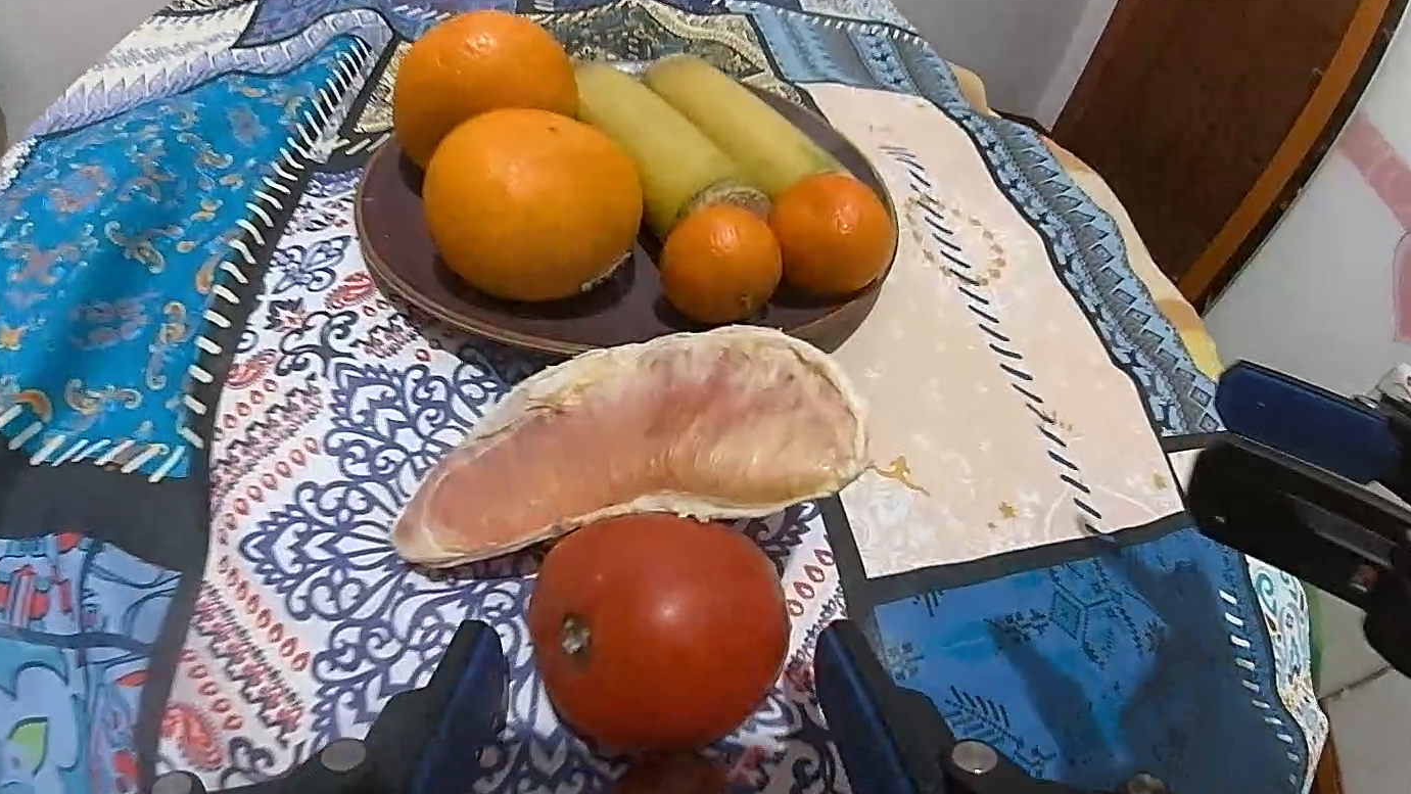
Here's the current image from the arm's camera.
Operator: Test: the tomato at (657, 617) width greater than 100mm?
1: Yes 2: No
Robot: 2
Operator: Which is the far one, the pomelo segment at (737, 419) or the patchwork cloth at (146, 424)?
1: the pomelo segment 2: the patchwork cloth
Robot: 2
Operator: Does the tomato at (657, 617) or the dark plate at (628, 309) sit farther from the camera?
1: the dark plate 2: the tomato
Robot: 1
